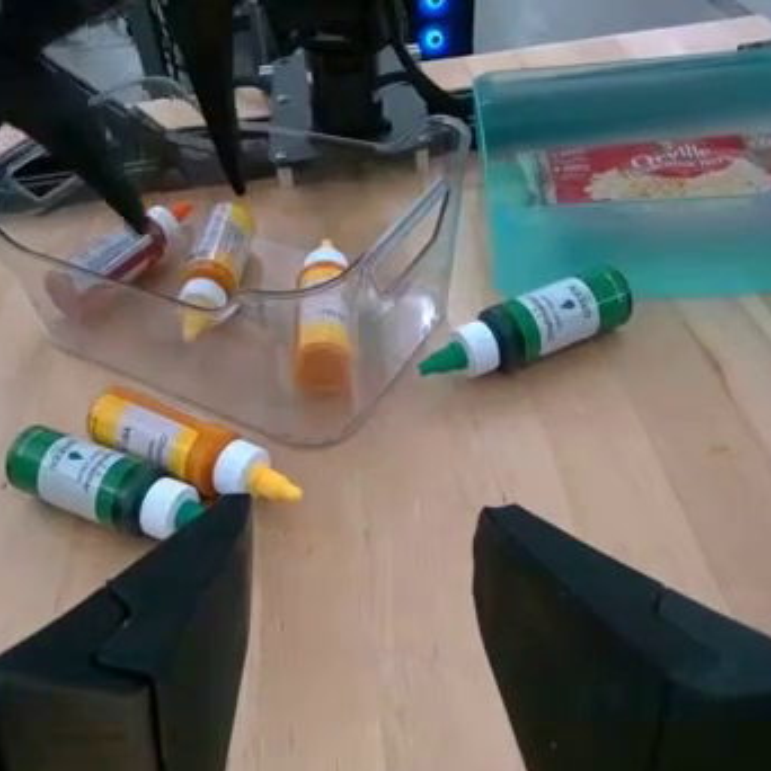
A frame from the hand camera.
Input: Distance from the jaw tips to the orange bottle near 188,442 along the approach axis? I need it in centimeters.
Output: 21.9 centimeters
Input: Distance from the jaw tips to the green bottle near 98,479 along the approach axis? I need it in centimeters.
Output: 20.8 centimeters
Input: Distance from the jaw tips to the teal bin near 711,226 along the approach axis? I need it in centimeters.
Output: 29.5 centimeters
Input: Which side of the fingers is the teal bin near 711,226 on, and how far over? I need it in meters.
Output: 0.204 meters right
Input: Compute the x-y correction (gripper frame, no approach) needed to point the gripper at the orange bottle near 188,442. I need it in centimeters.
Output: 6.4 centimeters left, 8.3 centimeters down
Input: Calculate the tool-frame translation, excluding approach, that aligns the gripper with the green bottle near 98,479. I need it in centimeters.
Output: 10.5 centimeters left, 9.6 centimeters down
